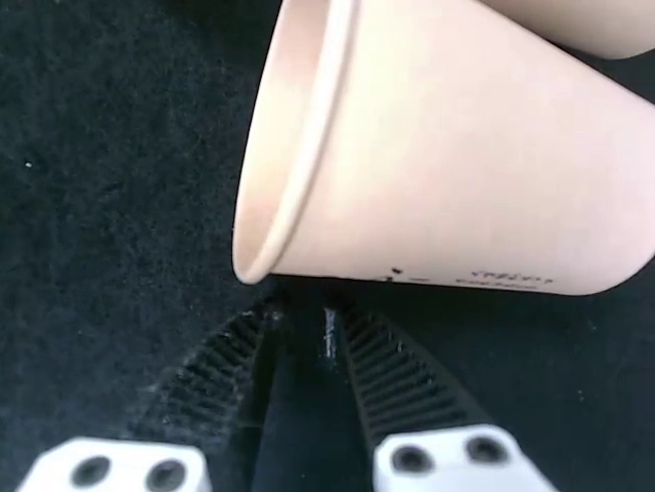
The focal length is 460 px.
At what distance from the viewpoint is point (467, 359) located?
13.9 cm

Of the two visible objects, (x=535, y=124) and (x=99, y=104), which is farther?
(x=99, y=104)

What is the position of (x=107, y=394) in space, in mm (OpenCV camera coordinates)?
(-58, 42, 127)

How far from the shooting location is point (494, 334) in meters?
0.142

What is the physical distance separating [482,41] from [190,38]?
0.093 meters

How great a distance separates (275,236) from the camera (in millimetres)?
78

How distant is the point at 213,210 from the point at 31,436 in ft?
0.252

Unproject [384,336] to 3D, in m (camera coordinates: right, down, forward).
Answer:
(0.015, 0.023, 0.108)

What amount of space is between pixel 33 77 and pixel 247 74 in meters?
0.059

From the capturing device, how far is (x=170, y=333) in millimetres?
131

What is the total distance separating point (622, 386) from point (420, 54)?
135mm

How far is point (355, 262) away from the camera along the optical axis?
0.088 metres

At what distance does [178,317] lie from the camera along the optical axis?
132 mm

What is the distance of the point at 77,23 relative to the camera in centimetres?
13.3

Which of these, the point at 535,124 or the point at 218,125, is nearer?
the point at 535,124

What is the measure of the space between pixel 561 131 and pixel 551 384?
0.094 meters

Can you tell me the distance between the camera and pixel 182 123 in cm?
13.5

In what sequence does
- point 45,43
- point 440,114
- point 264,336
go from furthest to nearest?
point 45,43, point 264,336, point 440,114

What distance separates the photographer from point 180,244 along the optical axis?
0.437 ft

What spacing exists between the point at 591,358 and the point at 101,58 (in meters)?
0.173

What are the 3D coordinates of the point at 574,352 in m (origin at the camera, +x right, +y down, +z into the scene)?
(0.080, 0.036, 0.147)

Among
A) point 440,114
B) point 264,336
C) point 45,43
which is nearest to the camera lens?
point 440,114
